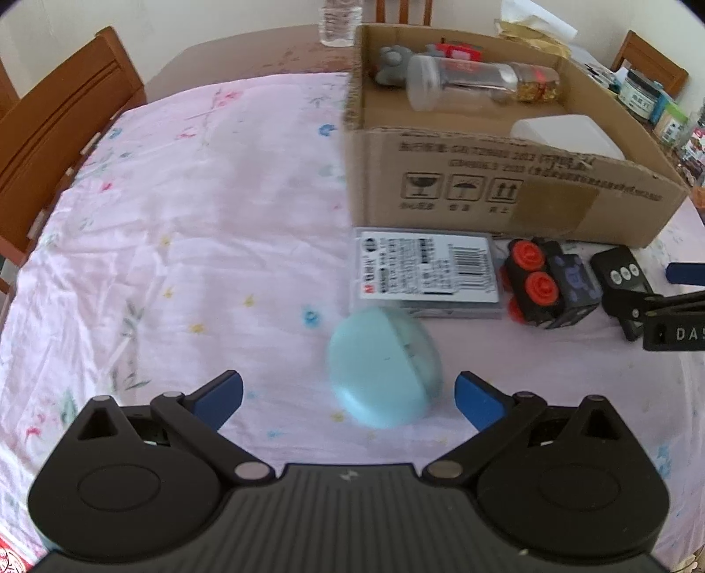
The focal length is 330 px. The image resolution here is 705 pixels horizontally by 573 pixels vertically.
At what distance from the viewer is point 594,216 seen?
0.164 metres

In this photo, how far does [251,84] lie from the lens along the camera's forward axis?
30.6cm

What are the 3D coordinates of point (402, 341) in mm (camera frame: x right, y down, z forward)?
(24, 20, 143)

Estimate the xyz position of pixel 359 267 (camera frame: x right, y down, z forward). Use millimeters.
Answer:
(6, -15, 176)

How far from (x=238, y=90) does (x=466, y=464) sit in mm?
391

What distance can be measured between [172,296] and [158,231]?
2.38 inches

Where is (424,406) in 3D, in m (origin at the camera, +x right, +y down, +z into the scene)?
(0.032, 0.048, 0.133)

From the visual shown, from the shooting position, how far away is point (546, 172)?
0.465ft

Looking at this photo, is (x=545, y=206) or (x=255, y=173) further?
(x=255, y=173)

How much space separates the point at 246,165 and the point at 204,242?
0.078 metres

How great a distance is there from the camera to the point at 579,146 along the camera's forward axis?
16.8 cm

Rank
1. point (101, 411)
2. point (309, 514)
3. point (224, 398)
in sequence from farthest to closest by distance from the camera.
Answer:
point (224, 398) → point (101, 411) → point (309, 514)

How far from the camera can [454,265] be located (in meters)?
0.175

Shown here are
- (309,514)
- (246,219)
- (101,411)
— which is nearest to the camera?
(309,514)

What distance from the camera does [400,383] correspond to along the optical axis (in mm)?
134

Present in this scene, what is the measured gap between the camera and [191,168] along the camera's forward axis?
0.773 ft

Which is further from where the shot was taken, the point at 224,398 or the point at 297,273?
the point at 297,273

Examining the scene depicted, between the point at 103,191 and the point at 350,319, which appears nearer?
the point at 350,319

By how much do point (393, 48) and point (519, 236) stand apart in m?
0.213

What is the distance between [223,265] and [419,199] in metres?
0.120

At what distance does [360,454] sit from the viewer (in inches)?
5.47

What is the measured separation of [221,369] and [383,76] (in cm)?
27.3

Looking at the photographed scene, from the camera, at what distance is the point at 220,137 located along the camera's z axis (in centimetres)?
25.6
